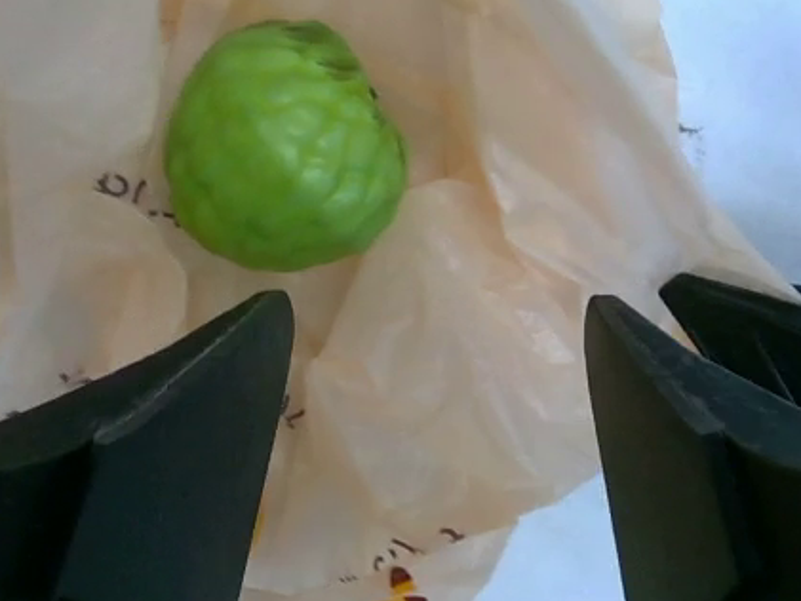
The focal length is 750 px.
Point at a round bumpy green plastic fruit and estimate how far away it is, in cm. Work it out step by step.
Location: (284, 143)
Edge pixels: (244, 26), (315, 265)
Span in the image = sqrt((315 - 244)**2 + (265 - 26)**2) = 249 px
True span ~ 7.2 cm
Distance from the camera = focal length * true span / span in the image = 750 * 7.2 / 249 = 21.7 cm
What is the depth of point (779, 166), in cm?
35.8
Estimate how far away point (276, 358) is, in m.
0.138
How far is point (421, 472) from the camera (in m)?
0.227
